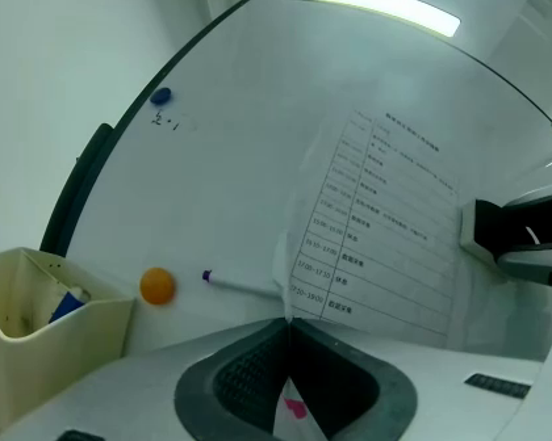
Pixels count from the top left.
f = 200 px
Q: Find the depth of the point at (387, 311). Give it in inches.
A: 5.5 in, roughly.
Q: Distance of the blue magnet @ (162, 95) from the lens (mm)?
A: It's roughly 217 mm from the lens.
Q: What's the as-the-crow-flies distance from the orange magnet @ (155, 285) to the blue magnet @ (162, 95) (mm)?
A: My estimate is 234 mm.
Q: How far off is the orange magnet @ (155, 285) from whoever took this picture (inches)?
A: Estimated at 5.6 in.
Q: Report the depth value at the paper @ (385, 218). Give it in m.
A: It's about 0.165 m away.
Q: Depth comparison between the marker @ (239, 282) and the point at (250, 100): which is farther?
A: It's the point at (250, 100).
